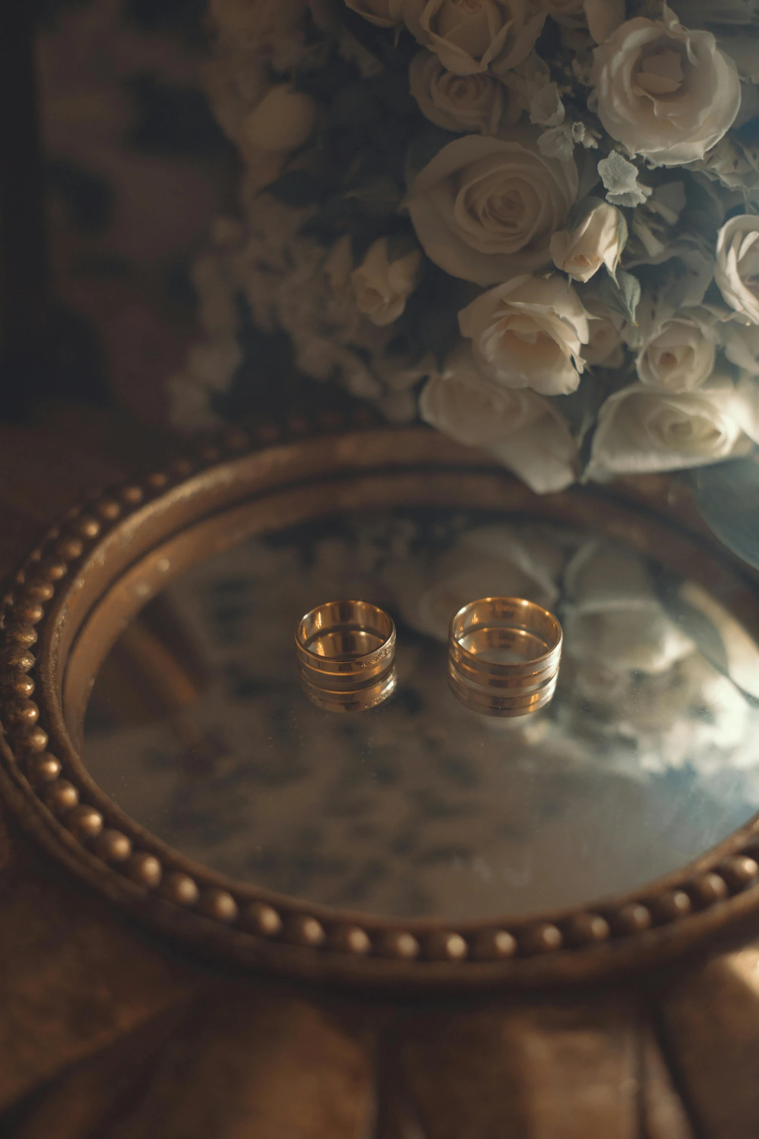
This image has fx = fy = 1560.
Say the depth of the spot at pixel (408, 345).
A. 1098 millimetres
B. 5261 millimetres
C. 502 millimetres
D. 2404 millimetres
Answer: C.
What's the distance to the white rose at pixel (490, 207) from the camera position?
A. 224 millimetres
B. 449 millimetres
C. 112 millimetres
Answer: B.
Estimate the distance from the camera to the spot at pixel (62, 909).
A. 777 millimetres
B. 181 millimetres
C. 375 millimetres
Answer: C.
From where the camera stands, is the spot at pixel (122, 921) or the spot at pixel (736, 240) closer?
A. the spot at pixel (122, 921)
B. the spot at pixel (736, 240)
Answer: A.
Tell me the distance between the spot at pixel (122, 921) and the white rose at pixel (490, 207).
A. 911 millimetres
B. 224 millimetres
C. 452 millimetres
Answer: B.
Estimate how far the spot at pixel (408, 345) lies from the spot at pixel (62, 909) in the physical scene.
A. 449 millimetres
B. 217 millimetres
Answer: B.
